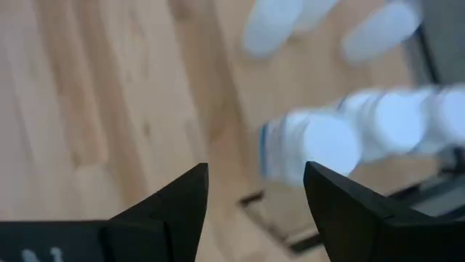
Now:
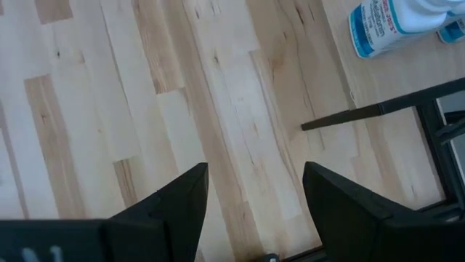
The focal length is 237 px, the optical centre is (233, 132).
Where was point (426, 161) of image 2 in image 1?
hidden
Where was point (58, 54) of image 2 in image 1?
out of view
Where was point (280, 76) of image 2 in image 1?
[219, 148]
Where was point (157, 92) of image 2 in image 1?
[76, 167]
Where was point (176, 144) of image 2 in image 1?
hidden
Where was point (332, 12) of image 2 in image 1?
[254, 122]
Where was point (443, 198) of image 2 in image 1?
out of view
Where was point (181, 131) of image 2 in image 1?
[103, 212]
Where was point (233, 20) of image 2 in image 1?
[169, 85]
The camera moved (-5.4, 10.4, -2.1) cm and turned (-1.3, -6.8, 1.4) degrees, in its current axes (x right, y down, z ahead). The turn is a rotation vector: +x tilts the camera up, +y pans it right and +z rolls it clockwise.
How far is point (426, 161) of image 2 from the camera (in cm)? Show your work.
Match in image 1: hidden, so can't triangulate
Depth ≈ 38.6 cm
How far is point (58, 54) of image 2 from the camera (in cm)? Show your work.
Match in image 1: out of view, so can't triangulate
Depth ≈ 34.5 cm
